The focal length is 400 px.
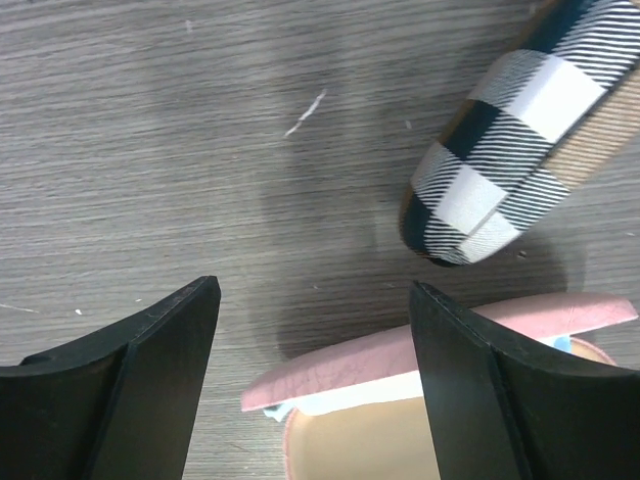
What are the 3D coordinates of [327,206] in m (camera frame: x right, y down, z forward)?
(0.003, -0.015, 0.178)

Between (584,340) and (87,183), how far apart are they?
24.8cm

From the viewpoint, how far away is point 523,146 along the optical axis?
10.4 centimetres

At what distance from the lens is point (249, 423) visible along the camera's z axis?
9.22 inches

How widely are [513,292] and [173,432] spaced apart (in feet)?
0.51

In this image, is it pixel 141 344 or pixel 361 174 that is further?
pixel 361 174

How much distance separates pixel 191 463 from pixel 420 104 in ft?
0.81

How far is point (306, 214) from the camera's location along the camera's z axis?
0.593 feet

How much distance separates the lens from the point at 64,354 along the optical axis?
76 mm

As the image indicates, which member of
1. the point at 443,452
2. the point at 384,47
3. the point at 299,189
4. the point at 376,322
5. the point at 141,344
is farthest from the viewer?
the point at 376,322

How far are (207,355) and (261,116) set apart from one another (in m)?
0.10

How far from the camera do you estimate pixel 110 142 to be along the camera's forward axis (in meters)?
0.17

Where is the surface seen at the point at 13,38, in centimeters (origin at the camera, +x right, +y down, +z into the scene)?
(-12.4, -8.2, 16.1)

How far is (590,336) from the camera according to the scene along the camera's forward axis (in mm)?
193

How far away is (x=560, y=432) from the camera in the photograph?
5.9cm

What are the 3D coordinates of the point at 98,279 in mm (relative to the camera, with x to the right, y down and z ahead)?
(-113, 20, 203)

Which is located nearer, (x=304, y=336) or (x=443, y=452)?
(x=443, y=452)

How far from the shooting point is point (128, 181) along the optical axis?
0.18 metres

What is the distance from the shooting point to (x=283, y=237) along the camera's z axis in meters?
0.19

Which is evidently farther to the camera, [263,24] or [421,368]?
[263,24]

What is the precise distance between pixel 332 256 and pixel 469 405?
10.5 centimetres

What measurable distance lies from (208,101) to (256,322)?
108 millimetres

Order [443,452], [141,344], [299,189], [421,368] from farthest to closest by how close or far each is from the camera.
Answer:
1. [299,189]
2. [421,368]
3. [443,452]
4. [141,344]
